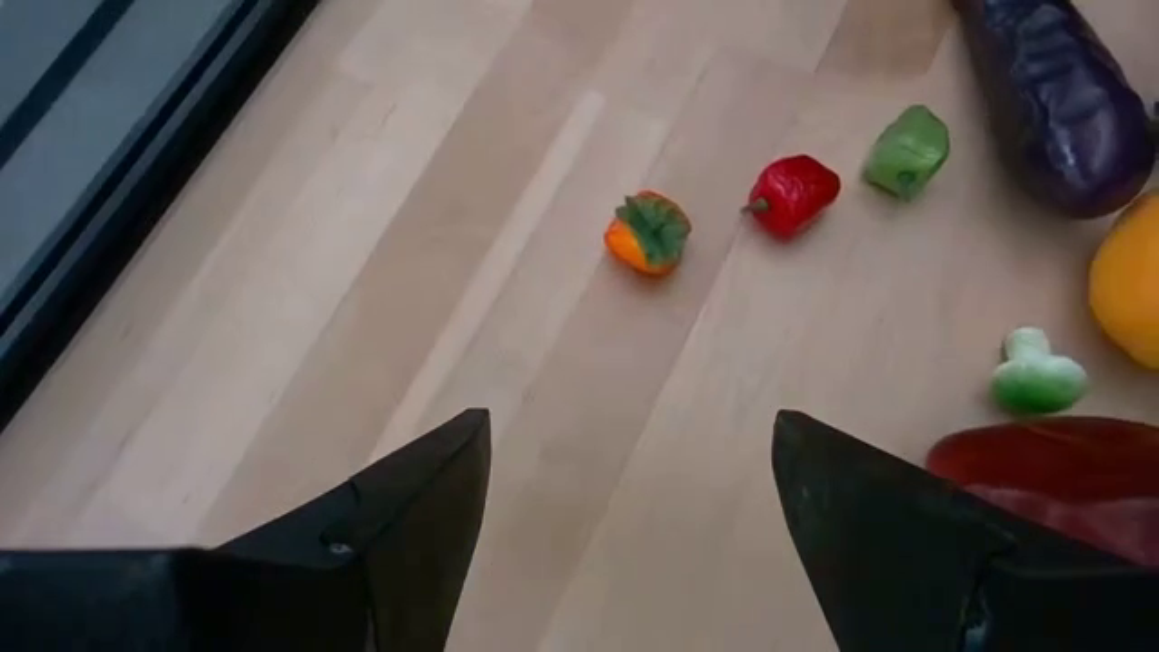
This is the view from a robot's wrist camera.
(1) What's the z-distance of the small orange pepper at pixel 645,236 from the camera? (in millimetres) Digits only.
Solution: 231
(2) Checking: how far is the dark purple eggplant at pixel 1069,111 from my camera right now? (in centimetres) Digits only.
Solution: 22.5
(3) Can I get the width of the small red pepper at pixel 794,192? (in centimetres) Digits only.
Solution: 3.3
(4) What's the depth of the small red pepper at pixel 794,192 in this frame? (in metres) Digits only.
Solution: 0.235
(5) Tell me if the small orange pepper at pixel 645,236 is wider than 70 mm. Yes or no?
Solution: No.
